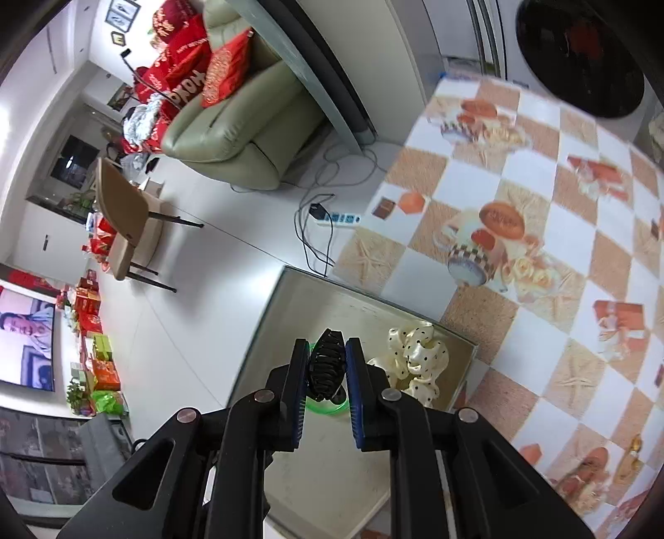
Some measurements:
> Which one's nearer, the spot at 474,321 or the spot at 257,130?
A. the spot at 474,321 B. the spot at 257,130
A
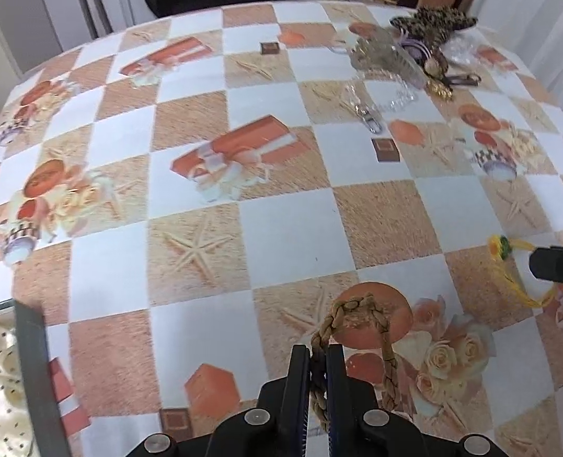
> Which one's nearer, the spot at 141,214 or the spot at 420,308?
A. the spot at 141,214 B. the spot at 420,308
B
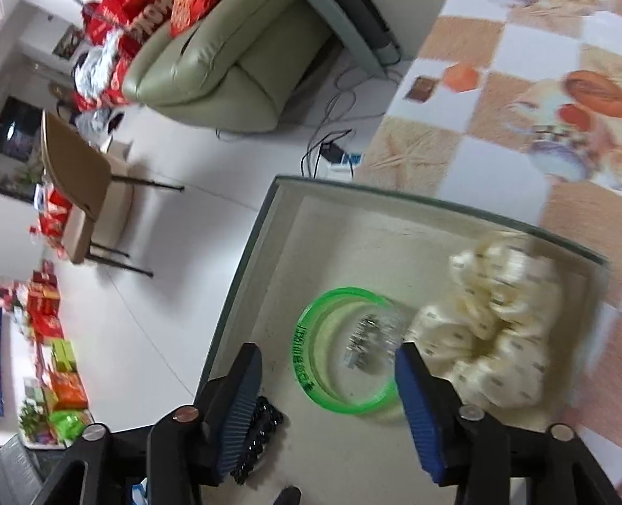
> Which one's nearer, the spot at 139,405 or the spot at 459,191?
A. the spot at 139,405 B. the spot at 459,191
B
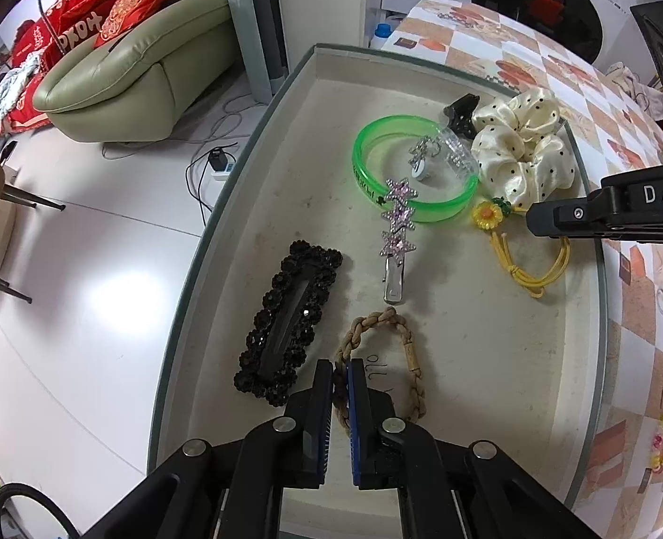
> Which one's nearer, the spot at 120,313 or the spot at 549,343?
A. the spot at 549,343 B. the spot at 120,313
A
